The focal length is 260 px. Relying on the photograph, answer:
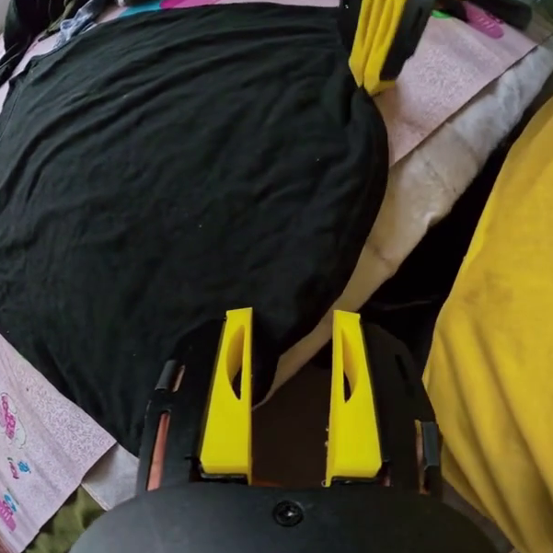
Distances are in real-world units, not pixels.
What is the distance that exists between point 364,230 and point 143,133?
0.908 feet

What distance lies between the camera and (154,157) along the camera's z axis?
0.26 metres

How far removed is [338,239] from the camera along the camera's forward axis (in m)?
0.23

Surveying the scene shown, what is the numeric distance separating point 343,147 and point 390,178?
0.191 feet

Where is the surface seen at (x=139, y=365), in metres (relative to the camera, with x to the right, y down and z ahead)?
(-0.143, 0.087, 0.236)

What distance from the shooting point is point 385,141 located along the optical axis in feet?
0.81

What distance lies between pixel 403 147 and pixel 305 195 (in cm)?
13.1

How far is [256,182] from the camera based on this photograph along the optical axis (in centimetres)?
25.3

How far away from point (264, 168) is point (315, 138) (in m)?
0.06

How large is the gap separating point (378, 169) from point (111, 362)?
34.5cm

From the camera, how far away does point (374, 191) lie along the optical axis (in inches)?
9.56

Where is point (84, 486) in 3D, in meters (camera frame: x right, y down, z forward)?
(-0.300, 0.301, 0.241)

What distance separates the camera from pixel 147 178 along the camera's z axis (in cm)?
26.2

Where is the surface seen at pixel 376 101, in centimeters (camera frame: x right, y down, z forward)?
(11.7, -21.5, 26.5)

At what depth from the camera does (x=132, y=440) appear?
0.23 meters

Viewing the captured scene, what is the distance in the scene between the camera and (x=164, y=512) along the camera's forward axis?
0.126 ft

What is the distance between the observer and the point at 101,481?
0.23 metres

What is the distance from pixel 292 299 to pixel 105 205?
0.770 feet
